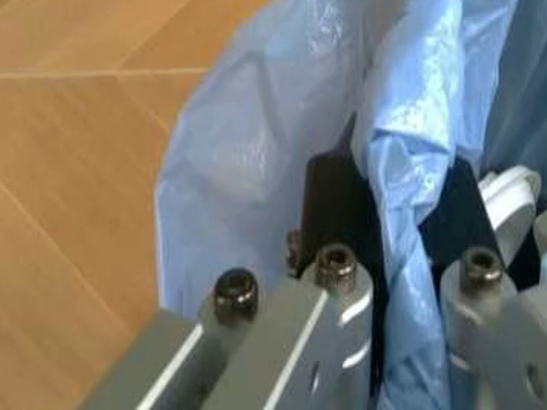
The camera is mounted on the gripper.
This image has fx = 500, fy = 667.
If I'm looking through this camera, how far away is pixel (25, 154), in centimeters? 54.3 cm
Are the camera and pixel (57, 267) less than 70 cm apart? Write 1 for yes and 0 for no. 1
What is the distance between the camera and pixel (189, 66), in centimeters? 59.1 cm
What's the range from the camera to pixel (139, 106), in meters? 0.569 m
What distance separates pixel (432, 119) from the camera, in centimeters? 10.6 cm
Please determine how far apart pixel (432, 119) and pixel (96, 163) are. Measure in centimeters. 48.6 cm
